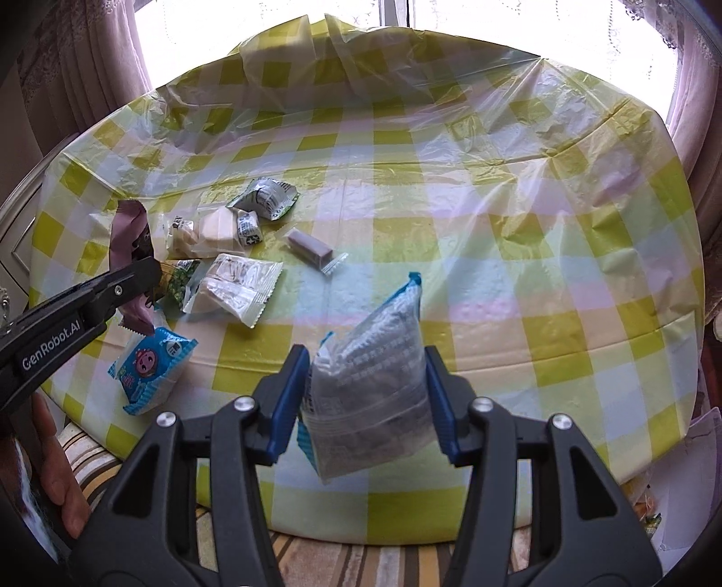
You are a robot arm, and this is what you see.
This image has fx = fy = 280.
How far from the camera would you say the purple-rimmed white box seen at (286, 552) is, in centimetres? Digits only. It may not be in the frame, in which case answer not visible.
not visible
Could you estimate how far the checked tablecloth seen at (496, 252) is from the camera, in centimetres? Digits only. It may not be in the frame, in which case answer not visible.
22.0
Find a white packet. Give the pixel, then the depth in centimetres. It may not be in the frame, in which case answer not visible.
(235, 286), 19.6 cm
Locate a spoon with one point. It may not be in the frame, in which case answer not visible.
not visible
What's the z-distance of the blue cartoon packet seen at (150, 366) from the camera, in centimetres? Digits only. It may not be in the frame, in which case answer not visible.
13.6
